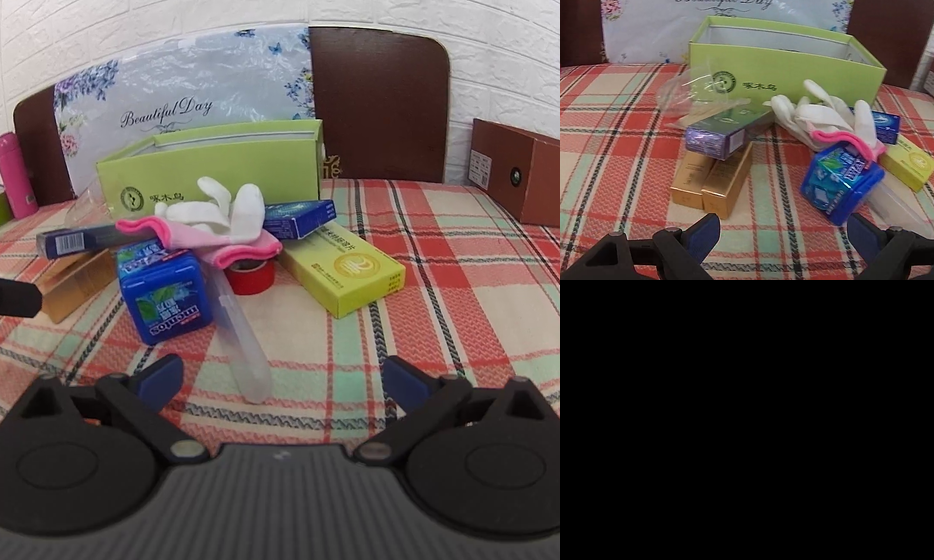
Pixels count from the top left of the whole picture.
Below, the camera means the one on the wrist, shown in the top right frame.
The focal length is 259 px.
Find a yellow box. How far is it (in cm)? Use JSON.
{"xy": [908, 162], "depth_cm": 31.2}
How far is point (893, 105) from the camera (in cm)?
45.7
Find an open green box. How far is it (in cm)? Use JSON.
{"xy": [786, 72], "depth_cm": 33.5}
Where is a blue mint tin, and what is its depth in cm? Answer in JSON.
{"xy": [838, 179], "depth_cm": 21.6}
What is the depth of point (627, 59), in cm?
43.0
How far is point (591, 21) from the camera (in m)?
0.352
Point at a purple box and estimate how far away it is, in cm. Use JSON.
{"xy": [723, 131], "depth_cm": 21.2}
